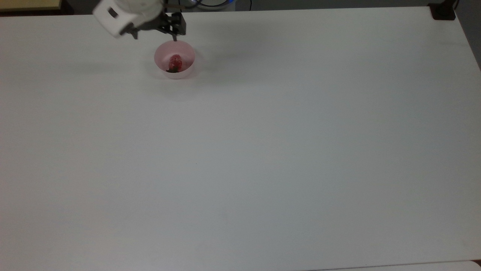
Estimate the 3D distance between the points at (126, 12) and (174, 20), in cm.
13.4
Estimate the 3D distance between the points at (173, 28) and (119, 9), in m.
0.180
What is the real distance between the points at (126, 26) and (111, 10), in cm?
3.7
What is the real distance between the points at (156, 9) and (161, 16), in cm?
5.8
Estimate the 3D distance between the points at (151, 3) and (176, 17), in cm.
12.4
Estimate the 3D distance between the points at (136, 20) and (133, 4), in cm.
4.4
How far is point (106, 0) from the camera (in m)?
0.603
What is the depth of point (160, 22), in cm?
68.8
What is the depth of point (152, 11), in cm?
61.5
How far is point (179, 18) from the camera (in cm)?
71.6
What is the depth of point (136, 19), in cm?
61.0
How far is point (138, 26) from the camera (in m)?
0.678
